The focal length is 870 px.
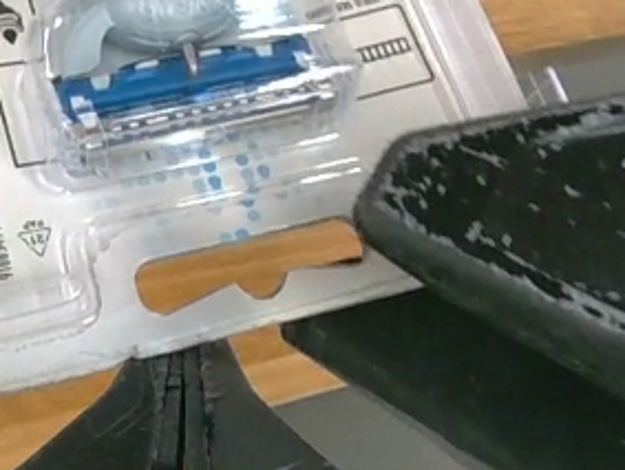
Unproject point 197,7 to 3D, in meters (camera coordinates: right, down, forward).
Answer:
(-0.016, -0.031, 0.118)

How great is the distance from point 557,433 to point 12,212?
0.084 meters

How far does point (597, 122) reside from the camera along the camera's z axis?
0.315ft

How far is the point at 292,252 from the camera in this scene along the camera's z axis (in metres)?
0.121

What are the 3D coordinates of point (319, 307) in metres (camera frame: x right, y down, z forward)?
(0.001, 0.011, 0.126)

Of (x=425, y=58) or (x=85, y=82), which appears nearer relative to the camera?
(x=85, y=82)

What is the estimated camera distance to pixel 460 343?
0.445 ft

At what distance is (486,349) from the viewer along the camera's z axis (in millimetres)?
136

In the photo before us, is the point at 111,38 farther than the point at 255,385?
No

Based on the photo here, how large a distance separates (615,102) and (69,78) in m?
0.068

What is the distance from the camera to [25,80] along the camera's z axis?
0.120 meters

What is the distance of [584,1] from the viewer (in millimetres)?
172

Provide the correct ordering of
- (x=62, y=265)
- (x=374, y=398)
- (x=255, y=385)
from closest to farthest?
(x=62, y=265), (x=374, y=398), (x=255, y=385)

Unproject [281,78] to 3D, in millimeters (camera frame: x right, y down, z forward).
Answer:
(-5, -23, 125)

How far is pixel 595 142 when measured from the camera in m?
0.095

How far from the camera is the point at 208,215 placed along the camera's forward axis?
119 millimetres

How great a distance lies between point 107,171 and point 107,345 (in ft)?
0.080

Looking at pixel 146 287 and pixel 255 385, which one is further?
pixel 255 385

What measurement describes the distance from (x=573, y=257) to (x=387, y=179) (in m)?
0.019

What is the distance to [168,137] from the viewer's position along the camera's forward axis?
120 mm

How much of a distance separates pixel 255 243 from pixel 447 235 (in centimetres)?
3.8

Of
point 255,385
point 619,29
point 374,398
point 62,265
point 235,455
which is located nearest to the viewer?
point 235,455

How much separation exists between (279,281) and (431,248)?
37mm
